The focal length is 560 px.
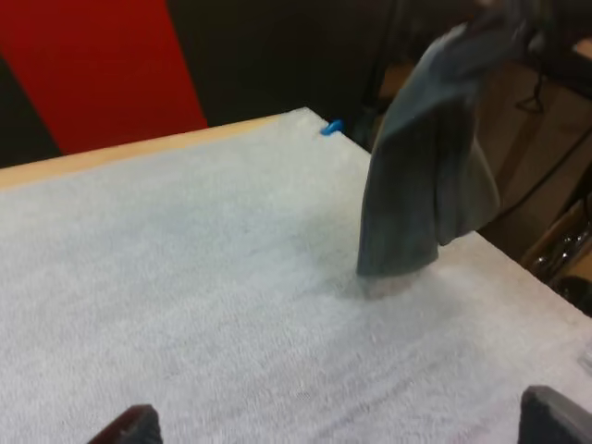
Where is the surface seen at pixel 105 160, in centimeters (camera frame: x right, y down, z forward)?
(-18.5, -6.6, 52.0)

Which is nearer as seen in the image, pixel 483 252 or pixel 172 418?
pixel 172 418

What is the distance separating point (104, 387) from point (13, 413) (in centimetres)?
5.5

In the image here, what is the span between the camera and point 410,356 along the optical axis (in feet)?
1.516

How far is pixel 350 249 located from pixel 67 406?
0.878ft

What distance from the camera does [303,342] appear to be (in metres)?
0.443

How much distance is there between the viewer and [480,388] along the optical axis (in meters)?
0.465

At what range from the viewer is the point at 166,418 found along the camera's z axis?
37.6 cm

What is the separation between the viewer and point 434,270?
53.5 centimetres

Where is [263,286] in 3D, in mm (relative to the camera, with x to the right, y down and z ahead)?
(-37, 45, 468)

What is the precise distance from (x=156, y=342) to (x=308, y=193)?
0.218 metres

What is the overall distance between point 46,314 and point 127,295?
2.19 inches

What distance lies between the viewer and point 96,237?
1.488ft

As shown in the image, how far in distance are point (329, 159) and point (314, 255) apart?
0.449 feet

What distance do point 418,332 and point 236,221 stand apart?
0.186 metres

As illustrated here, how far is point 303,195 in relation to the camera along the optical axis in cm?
55.2

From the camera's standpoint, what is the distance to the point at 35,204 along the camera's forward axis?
1.499 ft

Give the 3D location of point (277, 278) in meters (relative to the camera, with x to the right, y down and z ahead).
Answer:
(-0.025, 0.040, 0.476)

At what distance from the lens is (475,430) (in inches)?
17.24

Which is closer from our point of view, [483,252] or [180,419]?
[180,419]
